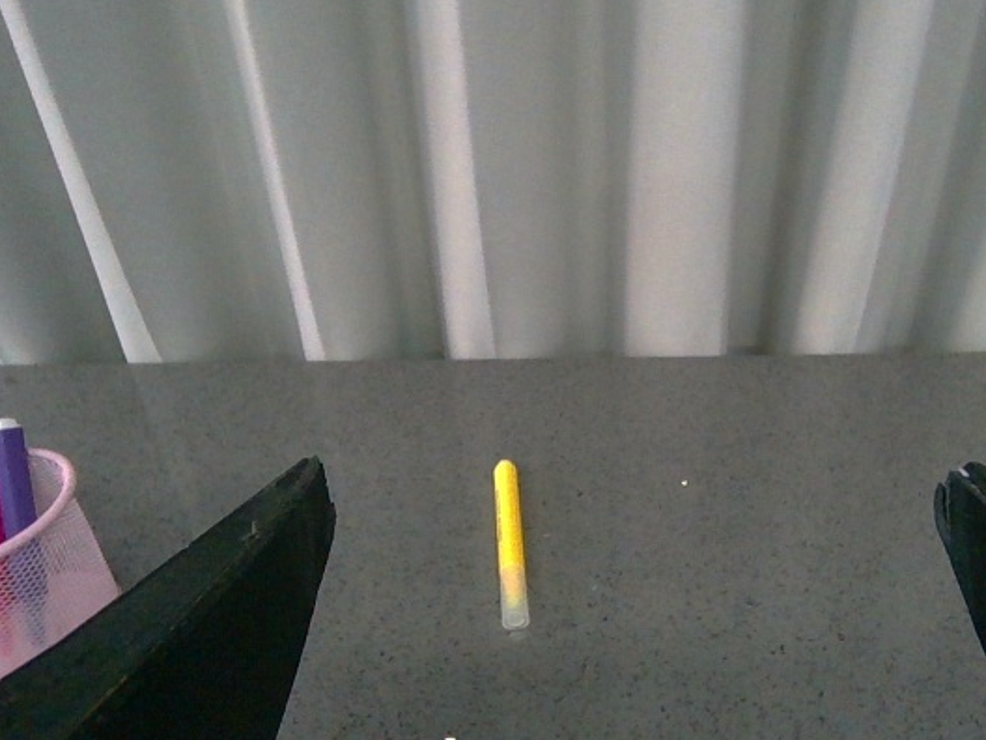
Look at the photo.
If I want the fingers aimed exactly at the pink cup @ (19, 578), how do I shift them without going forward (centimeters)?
Left by 25.9 cm, down by 20.4 cm

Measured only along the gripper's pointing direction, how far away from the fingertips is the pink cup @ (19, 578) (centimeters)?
About 15.7 cm

